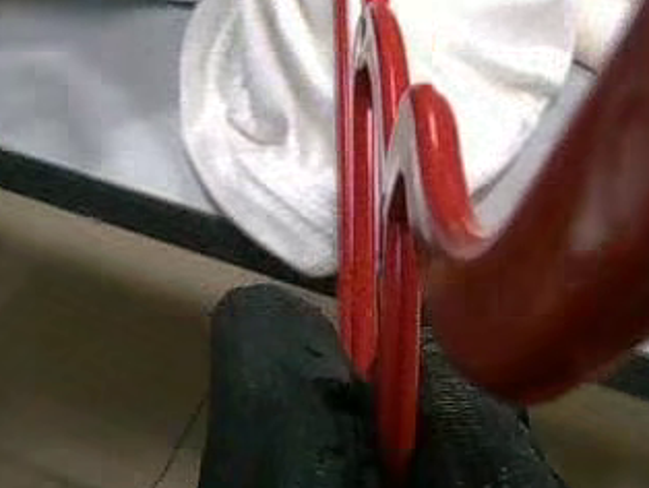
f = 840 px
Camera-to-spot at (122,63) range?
9.8 in

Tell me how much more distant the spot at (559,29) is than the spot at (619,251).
8.6 in

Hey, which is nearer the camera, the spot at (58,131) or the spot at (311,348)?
The spot at (311,348)

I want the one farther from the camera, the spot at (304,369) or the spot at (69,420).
The spot at (69,420)

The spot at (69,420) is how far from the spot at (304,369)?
37.0 in

